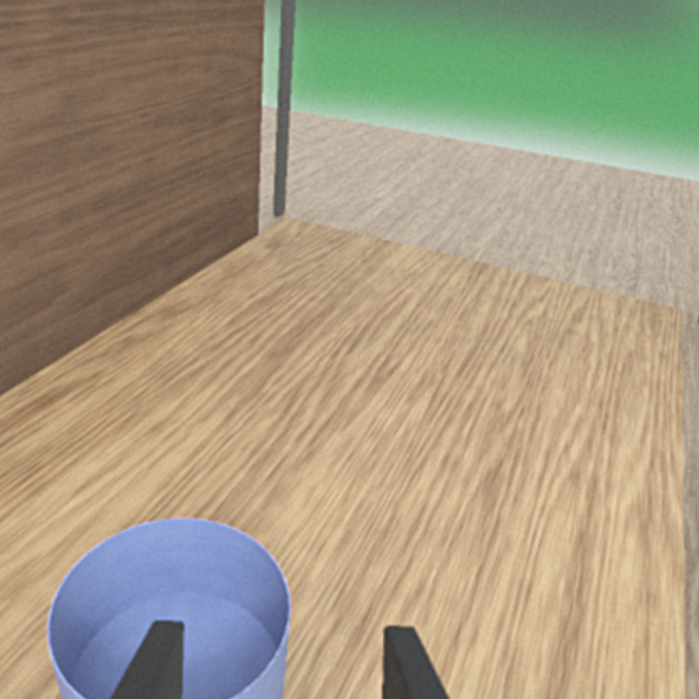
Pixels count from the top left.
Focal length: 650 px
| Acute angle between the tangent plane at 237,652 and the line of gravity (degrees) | 90 |
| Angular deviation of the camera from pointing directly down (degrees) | 59 |
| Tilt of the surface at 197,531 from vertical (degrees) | 0 |
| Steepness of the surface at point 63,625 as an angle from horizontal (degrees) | 90 |
